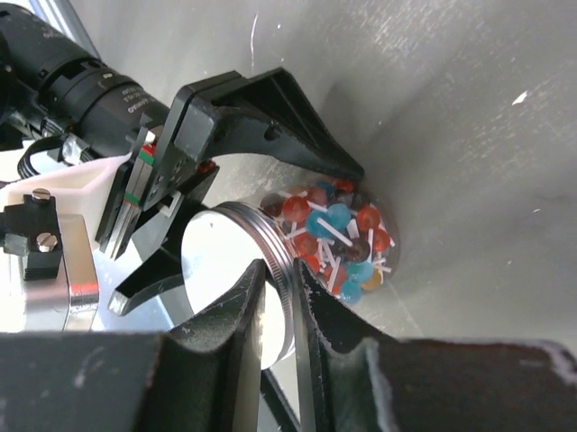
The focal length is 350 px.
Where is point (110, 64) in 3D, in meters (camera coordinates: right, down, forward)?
(-0.217, -0.189, 0.426)

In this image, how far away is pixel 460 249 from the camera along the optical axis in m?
0.191

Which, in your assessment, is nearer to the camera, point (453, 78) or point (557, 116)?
point (557, 116)

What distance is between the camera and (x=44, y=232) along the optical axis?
0.359 ft

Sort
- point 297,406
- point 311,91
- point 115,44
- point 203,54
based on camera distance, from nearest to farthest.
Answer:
point 311,91, point 203,54, point 297,406, point 115,44

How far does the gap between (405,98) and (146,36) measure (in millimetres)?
289

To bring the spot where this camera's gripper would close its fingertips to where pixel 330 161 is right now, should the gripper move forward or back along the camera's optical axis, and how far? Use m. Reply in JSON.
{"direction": "forward", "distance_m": 0.041}

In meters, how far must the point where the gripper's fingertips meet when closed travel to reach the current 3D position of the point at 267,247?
0.011

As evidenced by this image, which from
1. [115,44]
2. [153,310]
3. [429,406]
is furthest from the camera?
[153,310]

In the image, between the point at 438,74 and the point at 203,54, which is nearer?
the point at 438,74

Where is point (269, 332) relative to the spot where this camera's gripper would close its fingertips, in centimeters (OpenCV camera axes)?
(-0.5, 3.2, 1.4)

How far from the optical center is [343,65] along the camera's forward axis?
0.693 ft

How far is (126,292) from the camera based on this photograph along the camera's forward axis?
0.187 metres

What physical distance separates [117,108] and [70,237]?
79mm

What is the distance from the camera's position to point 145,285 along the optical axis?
0.195 meters

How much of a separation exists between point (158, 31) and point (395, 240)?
29.8 centimetres

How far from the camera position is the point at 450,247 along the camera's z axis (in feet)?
0.636

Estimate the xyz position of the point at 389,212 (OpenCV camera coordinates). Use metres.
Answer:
(0.062, -0.004, 0.215)

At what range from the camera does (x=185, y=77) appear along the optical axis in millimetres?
326

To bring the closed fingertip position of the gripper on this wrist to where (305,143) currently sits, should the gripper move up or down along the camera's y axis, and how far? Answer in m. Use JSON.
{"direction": "up", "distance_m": 0.058}

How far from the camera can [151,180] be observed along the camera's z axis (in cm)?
14.5

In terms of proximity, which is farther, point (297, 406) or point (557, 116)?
point (297, 406)

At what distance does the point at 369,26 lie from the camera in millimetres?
194

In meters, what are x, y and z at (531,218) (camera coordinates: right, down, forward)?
(0.114, 0.000, 0.164)

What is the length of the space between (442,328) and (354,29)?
0.183 metres

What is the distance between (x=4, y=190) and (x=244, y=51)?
19.9cm

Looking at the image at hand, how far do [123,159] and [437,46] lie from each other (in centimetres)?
15.7
